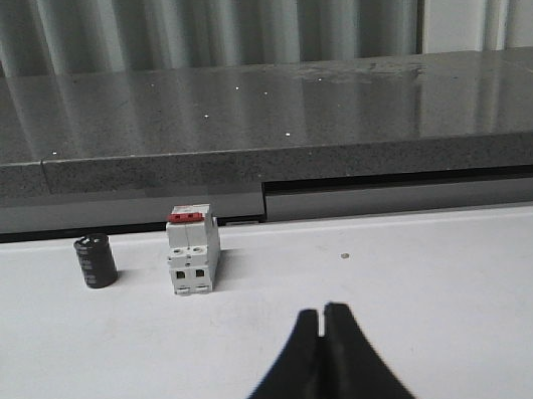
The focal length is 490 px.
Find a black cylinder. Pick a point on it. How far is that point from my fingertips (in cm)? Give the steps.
Where the fingertips would meet: at (331, 345), depth ~ 11.7 cm
Black cylinder: at (96, 262), depth ~ 47.4 cm
Ahead = object depth - fingertip depth = 47.4 - 11.7 = 35.7 cm
Right of the fingertips ~ -21.4 cm
Down from the fingertips ~ 1.9 cm
Distance = sqrt(ahead**2 + right**2 + down**2) = sqrt(35.7**2 + (-21.4)**2 + 1.9**2) = 41.7 cm
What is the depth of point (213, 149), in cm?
54.7
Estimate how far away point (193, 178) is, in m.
0.550
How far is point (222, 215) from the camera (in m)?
0.588
